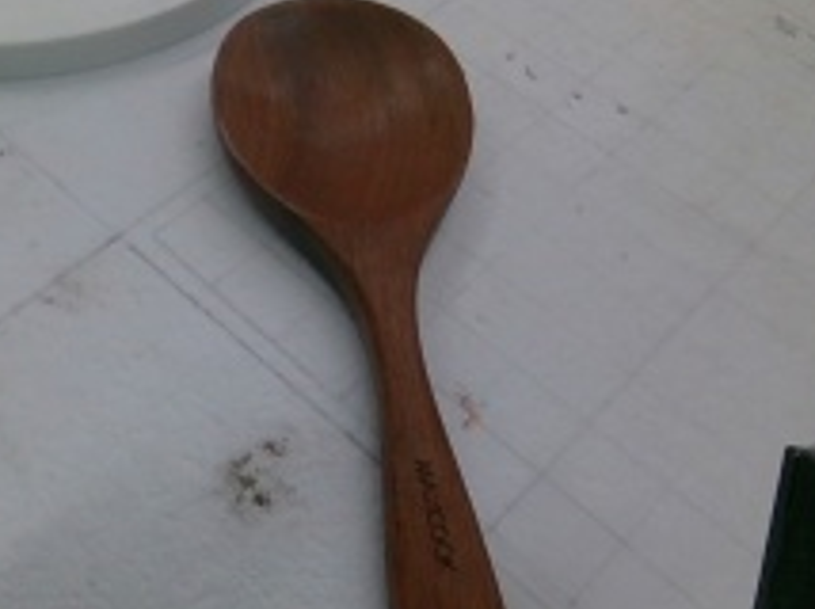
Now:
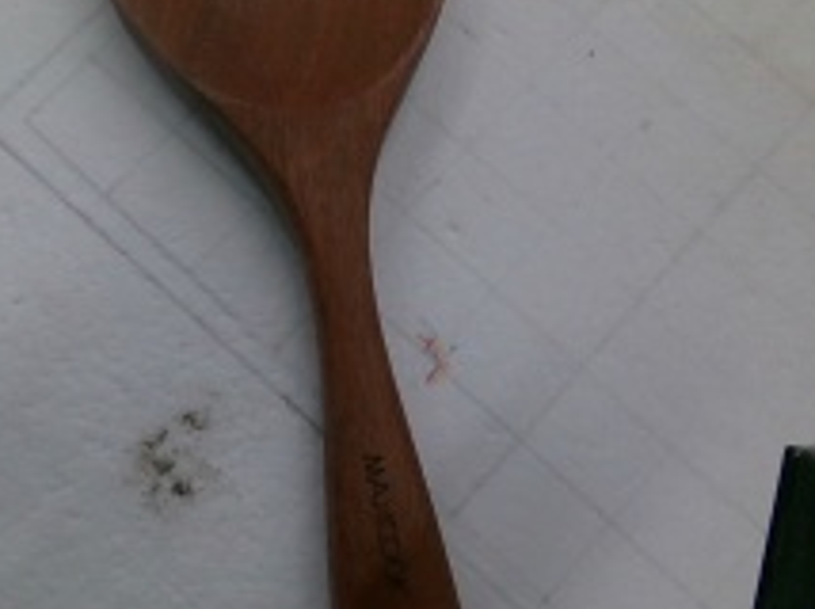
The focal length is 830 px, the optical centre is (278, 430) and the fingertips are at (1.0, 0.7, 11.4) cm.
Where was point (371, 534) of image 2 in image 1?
[423, 523]
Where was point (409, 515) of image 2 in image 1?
[454, 510]
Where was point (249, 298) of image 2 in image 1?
[320, 363]
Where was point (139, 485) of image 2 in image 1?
[226, 495]
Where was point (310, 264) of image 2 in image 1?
[370, 328]
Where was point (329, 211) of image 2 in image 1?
[386, 289]
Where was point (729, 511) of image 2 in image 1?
[725, 539]
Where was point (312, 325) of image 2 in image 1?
[371, 379]
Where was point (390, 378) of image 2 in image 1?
[435, 410]
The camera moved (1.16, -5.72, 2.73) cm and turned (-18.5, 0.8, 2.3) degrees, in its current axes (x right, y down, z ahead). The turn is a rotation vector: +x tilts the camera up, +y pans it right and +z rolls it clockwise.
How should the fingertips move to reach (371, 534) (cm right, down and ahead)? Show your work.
Match in image 1: (423, 523)
Lens distortion: small
Corrected for the turn = (423, 523) rotated by (18.5, -0.8, -2.3) degrees = (412, 246)
Shift in y = 246 − 534 = -288 px
Pixels from centre = 246 − 430 = -184 px
Depth = (focal length × move down − pixels from centre × move ahead) ÷ shift = (830 × (-5.72) − (-184) × 2.73) ÷ (-288) = (-4747.6 − (-502.32)) ÷ (-288) = -4245.28 ÷ (-288) = 14.7 cm
Right of the camera = (x − centre x) × depth ÷ focal length = (371 − 278) × 14.7 ÷ 830 = 1.6 cm
Down from the camera = (y − centre y) × depth ÷ focal length = (534 − 430) × 14.7 ÷ 830 = 1.8 cm
Offset = (right, down, depth) − fingertips = (1.6, 1.8, 14.7) − (1.0, 0.7, 11.4) = (0.6, 1.1, 3.3) cm
If I closed now, would that point be between the fingertips? no
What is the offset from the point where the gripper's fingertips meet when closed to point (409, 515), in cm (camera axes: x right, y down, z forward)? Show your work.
Match in image 1: (454, 510)
Lens distortion: small
Corrected for the turn = (454, 510) rotated by (18.5, -0.8, -2.3) degrees = (443, 232)
Shift in y = 232 − 515 = -283 px
Pixels from centre = 232 − 430 = -198 px
Depth = (focal length × move down − pixels from centre × move ahead) ÷ shift = (830 × (-5.72) − (-198) × 2.73) ÷ (-283) = (-4747.6 − (-540.54)) ÷ (-283) = -4207.06 ÷ (-283) = 14.9 cm
Right of the camera = (x − centre x) × depth ÷ focal length = (409 − 278) × 14.9 ÷ 830 = 2.4 cm
Down from the camera = (y − centre y) × depth ÷ focal length = (515 − 430) × 14.9 ÷ 830 = 1.5 cm
Offset = (right, down, depth) − fingertips = (2.4, 1.5, 14.9) − (1.0, 0.7, 11.4) = (1.4, 0.8, 3.5) cm
If I closed now, would that point be between the fingertips? no
